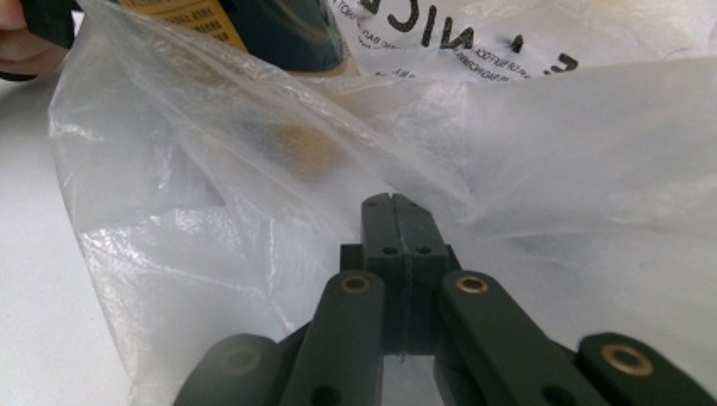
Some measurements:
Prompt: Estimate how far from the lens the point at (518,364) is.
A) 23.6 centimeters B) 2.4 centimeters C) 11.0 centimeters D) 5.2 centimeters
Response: D

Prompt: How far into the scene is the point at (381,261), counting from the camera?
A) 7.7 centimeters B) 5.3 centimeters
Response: A

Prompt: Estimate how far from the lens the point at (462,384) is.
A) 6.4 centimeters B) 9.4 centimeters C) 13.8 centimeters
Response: A

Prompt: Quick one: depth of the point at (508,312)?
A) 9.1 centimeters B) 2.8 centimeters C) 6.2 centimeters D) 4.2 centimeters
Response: C

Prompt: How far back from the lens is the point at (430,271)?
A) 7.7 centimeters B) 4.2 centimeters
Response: A

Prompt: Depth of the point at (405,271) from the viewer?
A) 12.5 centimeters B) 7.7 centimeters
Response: B

